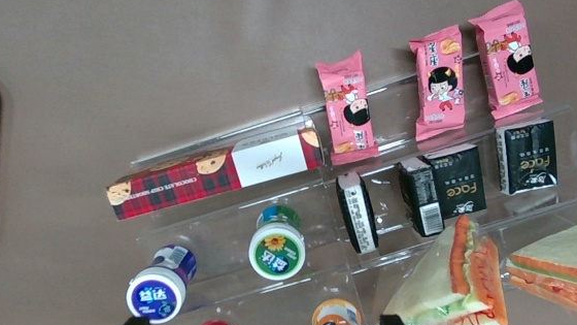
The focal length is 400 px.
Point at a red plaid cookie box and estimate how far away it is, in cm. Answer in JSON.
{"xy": [276, 154], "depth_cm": 42.1}
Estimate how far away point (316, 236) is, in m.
0.527
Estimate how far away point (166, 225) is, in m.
0.540
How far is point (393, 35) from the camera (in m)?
0.503
